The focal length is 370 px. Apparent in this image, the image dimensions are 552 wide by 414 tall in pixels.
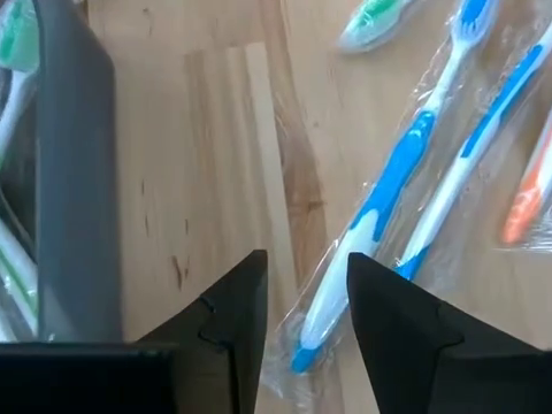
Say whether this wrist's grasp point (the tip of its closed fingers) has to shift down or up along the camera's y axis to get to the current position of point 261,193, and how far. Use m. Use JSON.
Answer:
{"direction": "up", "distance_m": 0.026}

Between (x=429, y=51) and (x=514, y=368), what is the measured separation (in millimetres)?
160

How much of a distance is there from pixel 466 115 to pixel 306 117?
69 millimetres

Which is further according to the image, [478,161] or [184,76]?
[184,76]

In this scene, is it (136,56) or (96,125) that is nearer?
(96,125)

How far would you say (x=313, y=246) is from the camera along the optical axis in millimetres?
160

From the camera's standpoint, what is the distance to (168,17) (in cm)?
18.7

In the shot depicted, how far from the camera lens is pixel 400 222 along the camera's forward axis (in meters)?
0.157

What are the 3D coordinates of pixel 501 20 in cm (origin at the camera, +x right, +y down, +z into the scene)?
(10.2, -8.4, 16.8)

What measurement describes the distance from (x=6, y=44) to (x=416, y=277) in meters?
0.184

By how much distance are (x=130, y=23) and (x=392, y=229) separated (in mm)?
163

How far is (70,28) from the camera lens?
0.501ft

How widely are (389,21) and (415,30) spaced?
0.51 inches

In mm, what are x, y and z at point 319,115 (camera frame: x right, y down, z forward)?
(20, -42, 171)

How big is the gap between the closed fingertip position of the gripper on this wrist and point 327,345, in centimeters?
5.8

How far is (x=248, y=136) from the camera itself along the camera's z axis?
0.172 meters

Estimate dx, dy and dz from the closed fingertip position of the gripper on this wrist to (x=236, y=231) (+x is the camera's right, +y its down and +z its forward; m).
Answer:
(-0.027, -0.009, 0.055)

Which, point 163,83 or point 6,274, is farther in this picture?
point 163,83

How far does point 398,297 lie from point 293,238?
8.8 cm

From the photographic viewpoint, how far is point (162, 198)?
0.170m

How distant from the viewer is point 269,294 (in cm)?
15.9

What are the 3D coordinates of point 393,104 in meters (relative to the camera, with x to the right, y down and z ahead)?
(0.053, -0.046, 0.168)

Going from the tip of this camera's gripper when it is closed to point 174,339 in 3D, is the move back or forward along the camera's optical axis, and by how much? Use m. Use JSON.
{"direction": "back", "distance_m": 0.051}

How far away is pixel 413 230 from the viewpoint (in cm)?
15.6

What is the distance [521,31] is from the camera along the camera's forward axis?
16.6 centimetres
